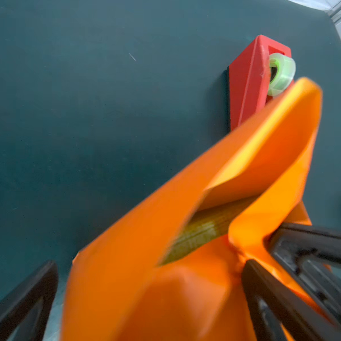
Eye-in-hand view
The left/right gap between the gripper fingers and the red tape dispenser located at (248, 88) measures 5.7 in right.
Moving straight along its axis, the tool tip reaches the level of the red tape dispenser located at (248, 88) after 8.7 in.
